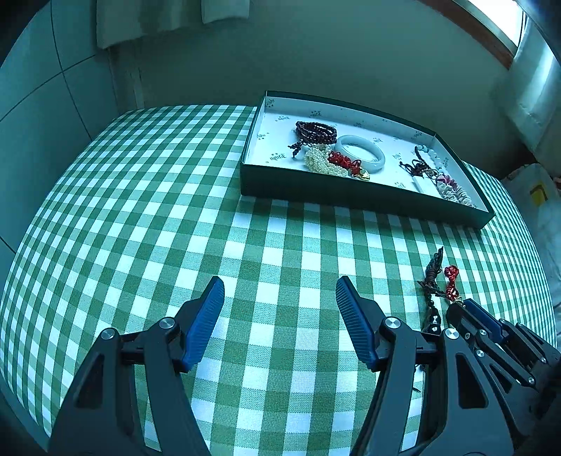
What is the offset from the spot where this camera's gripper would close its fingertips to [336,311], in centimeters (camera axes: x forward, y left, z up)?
(0.5, -3.8, -2.2)

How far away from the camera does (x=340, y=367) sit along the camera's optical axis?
11.2 centimetres

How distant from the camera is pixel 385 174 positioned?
23.8 centimetres

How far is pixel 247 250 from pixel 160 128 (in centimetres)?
24.5

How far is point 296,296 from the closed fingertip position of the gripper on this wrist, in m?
0.018

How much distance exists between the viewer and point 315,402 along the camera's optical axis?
0.097 m

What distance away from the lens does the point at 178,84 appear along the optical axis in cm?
47.5

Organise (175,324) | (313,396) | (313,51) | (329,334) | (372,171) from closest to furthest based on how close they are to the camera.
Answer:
(175,324) → (313,396) → (329,334) → (372,171) → (313,51)

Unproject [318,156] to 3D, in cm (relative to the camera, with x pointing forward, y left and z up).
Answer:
(21.7, -3.9, 7.5)

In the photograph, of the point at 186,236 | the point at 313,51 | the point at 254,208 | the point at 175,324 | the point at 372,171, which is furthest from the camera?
the point at 313,51

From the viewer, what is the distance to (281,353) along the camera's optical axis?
11.5cm

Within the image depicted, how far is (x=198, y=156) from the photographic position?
219 mm

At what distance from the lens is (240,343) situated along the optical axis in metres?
0.116

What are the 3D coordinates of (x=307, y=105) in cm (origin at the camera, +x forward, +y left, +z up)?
(30.2, -4.3, 19.5)

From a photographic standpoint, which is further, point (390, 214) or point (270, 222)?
point (390, 214)

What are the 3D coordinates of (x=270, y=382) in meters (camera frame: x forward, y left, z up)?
(0.103, 0.006, -0.092)

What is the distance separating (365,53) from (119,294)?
64.5 centimetres

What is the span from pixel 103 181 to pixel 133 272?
140 millimetres

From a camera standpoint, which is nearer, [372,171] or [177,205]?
[177,205]

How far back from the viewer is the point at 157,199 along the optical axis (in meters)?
0.177

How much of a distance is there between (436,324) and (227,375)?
0.150m

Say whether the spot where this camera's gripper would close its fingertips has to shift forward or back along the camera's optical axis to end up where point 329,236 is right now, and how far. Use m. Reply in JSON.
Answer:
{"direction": "forward", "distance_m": 0.042}

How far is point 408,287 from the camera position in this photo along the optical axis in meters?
0.151

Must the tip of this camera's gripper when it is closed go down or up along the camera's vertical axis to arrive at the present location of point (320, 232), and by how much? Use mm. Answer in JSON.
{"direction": "up", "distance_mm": 31}

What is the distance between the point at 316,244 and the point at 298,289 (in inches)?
1.61

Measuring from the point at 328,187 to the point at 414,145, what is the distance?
10.40 inches
